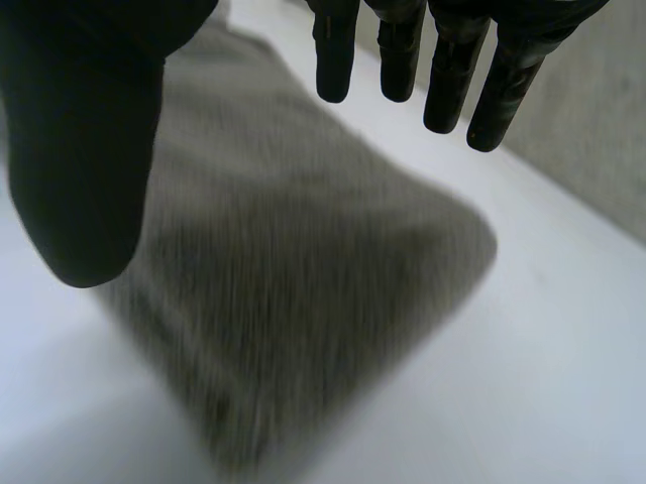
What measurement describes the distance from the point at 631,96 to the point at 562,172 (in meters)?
0.124

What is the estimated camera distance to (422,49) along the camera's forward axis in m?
0.693

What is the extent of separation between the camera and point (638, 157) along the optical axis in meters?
0.531

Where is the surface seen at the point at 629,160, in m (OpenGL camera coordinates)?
(0.423, 0.107, -0.538)

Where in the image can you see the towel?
(304,282)

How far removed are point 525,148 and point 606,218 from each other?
0.153 metres

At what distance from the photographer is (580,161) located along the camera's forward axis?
57.5 centimetres

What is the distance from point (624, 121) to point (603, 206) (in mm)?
117

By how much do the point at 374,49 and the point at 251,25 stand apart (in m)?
0.276

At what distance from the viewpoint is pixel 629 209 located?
547mm

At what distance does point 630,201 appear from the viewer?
54.5cm

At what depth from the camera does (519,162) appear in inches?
24.05

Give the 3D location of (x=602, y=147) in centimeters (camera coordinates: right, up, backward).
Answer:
(39.8, 12.8, -55.5)

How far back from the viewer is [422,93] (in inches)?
26.10

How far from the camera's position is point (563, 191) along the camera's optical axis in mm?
593
